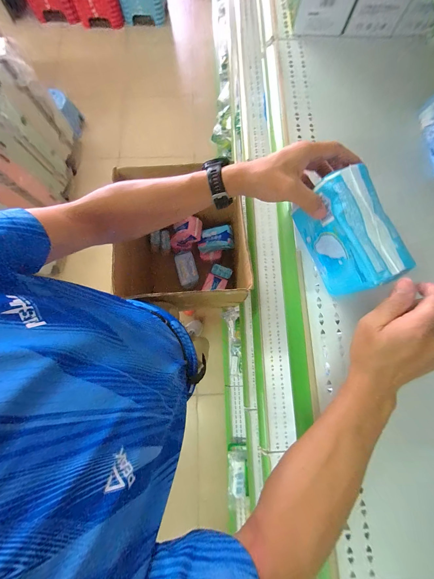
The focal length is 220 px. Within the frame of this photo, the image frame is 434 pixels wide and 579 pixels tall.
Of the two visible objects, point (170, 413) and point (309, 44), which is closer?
point (170, 413)

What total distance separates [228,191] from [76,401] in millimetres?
292

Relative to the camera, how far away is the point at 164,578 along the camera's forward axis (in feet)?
0.600

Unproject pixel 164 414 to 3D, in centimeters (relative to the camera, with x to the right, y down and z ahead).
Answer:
(-7.2, 17.0, 29.3)

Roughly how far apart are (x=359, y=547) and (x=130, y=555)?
0.292 metres

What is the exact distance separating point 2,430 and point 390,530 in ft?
1.770

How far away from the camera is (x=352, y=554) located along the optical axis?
0.271m

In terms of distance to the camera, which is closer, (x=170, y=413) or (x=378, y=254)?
(x=378, y=254)

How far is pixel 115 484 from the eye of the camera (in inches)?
7.21

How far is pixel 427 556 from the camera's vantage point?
0.983 feet

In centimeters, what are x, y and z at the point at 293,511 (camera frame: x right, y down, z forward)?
(8.2, 23.8, 23.1)

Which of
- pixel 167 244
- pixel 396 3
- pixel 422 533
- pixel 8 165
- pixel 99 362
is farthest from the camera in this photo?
pixel 8 165

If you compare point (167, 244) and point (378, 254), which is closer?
point (378, 254)

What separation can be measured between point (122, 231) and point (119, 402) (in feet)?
0.788

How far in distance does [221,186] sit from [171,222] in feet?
0.329

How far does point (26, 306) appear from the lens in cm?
22.2

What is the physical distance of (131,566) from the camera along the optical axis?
172 mm

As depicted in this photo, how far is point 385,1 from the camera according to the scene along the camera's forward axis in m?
0.392

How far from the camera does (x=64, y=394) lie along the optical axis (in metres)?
0.194

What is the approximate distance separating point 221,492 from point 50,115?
2.400 m

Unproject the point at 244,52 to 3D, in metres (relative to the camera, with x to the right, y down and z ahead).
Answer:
(0.144, -1.261, 1.145)

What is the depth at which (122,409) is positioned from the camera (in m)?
0.228

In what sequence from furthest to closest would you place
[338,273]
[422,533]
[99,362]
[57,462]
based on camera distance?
1. [422,533]
2. [338,273]
3. [99,362]
4. [57,462]
